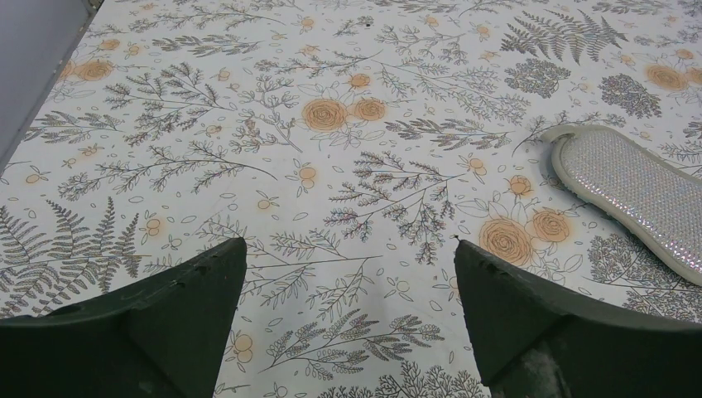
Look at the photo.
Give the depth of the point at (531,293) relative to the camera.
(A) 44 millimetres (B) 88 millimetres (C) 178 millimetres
B
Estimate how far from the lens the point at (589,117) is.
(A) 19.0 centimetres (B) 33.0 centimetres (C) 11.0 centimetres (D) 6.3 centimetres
B
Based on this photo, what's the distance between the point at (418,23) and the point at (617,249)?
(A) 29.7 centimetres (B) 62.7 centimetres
A
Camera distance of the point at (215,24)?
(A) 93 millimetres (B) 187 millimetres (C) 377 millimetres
C
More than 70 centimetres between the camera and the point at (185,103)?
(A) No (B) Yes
A
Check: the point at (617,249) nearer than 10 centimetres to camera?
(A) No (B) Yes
A
